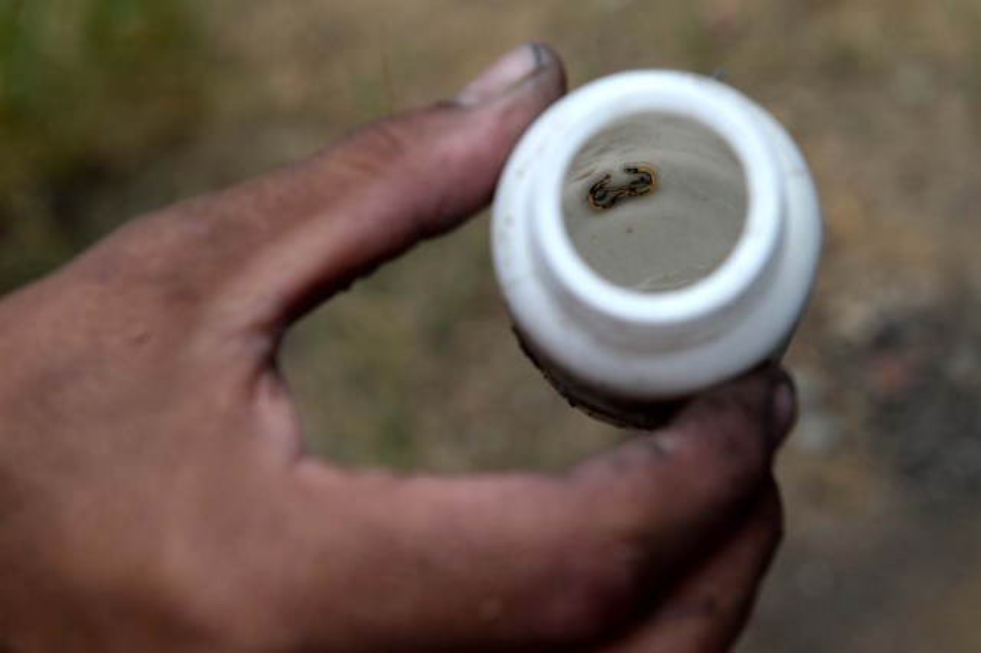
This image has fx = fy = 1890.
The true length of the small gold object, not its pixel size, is 0.010 m.
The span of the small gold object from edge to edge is 0.004 m.
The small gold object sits 0.272 m from the camera.
